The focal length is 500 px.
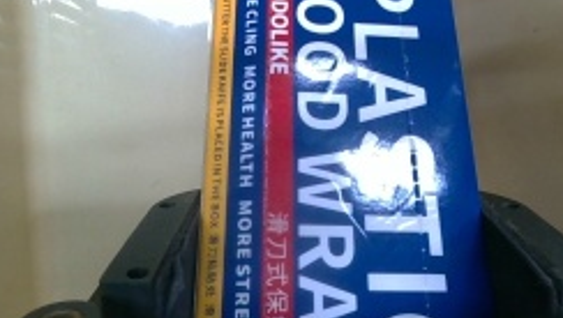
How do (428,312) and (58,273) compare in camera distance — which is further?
(58,273)

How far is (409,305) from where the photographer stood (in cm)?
8.0

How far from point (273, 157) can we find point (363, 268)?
2.4 centimetres

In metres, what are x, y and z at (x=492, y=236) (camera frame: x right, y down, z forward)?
(0.036, 0.013, 0.084)

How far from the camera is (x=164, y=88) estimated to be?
0.216 meters

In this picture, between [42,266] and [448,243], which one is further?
[42,266]

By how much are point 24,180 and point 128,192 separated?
0.042 metres

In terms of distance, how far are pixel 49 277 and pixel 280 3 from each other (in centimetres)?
17.7

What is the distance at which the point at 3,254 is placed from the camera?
0.617 ft

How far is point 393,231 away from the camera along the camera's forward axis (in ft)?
0.277

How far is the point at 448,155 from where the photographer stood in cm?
9.0

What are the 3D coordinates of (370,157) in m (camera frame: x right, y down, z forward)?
(0.016, 0.000, 0.089)

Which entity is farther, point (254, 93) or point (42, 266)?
point (42, 266)

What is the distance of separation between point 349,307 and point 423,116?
0.037m

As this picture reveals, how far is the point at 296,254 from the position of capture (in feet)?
0.267

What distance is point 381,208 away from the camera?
0.086 meters

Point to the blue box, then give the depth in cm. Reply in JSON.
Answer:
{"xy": [361, 220], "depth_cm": 8.5}

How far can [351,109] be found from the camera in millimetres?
91
